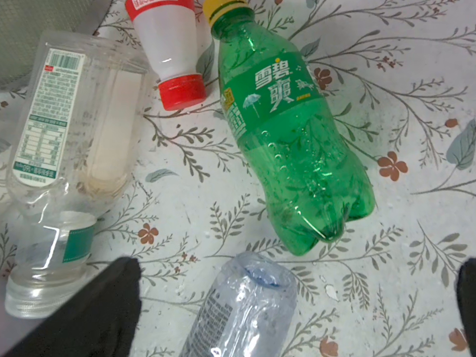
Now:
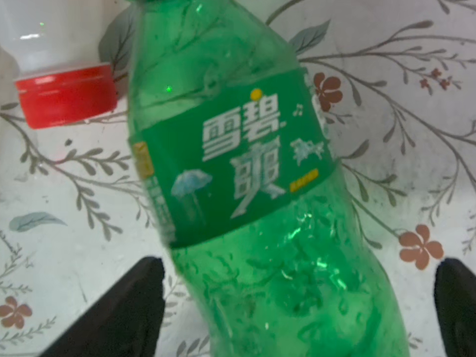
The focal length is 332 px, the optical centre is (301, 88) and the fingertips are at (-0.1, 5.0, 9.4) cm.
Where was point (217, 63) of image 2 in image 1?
[259, 51]
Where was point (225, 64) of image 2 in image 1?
[262, 51]
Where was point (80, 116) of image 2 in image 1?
[188, 102]
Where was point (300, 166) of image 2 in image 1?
[300, 90]
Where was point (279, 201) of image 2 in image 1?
[292, 104]
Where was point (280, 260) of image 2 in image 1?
[295, 134]
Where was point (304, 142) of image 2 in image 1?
[302, 81]
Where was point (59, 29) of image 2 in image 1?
[180, 56]
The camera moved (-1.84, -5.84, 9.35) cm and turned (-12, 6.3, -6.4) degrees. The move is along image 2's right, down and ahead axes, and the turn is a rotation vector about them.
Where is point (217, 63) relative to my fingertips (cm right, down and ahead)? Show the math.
Match in image 1: (259, 51)
Lens distortion: small
Corrected for the turn = (259, 51) rotated by (12, -6.3, 6.4) degrees = (227, -31)
Parallax in y = -31 - 63 = -94 px
Pixels from centre = -31 - 88 = -119 px
Depth = (focal length * move down - pixels from centre * move ahead) / parallax = (332 * (-5.84) - (-119) * 9.35) / (-94) = (-1938.88 - (-1112.65)) / (-94) = -826.23 / (-94) = 8.8 cm
Right of the camera = (x - centre x) * depth / focal length = (217 - 301) * 8.8 / 332 = -2.2 cm
Down from the camera = (y - centre y) * depth / focal length = (63 - 88) * 8.8 / 332 = -0.7 cm
From the fingertips = (right, down, depth) - fingertips = (-2.2, -0.7, 8.8) - (-0.1, 5.0, 9.4) = (-2.1, -5.7, -0.6) cm
If I closed now, would that point be between the fingertips? no
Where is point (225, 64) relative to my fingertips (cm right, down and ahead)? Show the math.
Match in image 1: (262, 51)
Lens distortion: small
Corrected for the turn = (262, 51) rotated by (12, -6.3, 6.4) degrees = (230, -30)
Parallax in y = -30 - 64 = -94 px
Pixels from centre = -30 - 88 = -118 px
Depth = (focal length * move down - pixels from centre * move ahead) / parallax = (332 * (-5.84) - (-118) * 9.35) / (-94) = (-1938.88 - (-1103.3)) / (-94) = -835.58 / (-94) = 8.9 cm
Right of the camera = (x - centre x) * depth / focal length = (225 - 301) * 8.9 / 332 = -2.0 cm
Down from the camera = (y - centre y) * depth / focal length = (64 - 88) * 8.9 / 332 = -0.6 cm
From the fingertips = (right, down, depth) - fingertips = (-2.0, -0.6, 8.9) - (-0.1, 5.0, 9.4) = (-1.9, -5.6, -0.5) cm
If I closed now, would that point be between the fingertips? no
